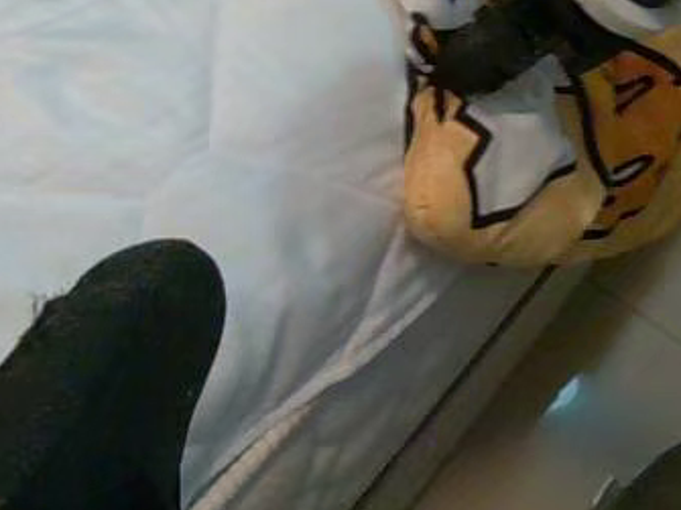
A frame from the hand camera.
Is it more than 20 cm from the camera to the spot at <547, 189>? yes
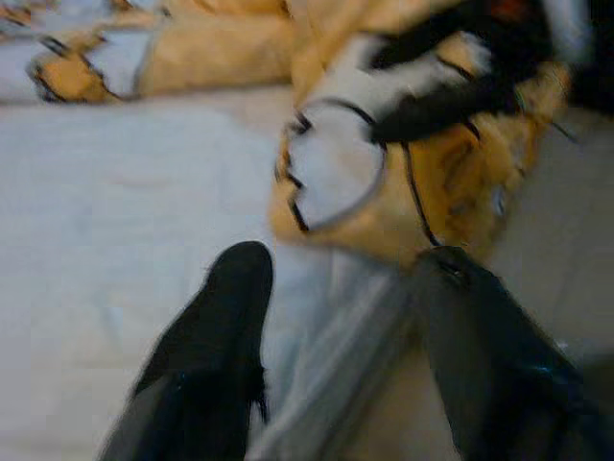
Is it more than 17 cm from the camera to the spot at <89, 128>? yes
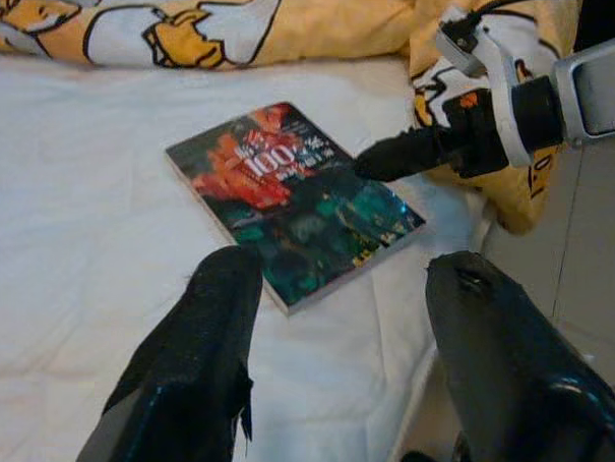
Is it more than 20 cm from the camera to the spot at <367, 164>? yes
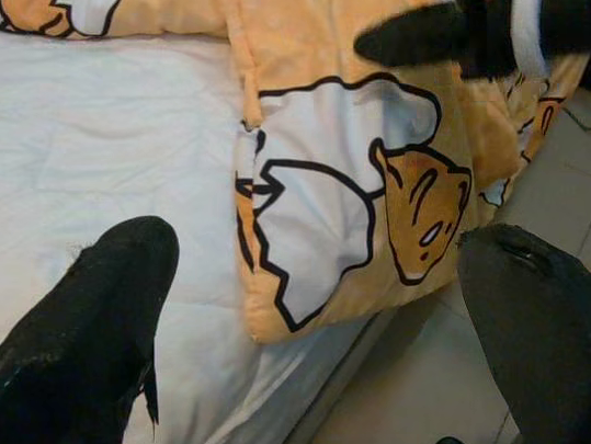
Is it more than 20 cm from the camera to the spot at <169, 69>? yes
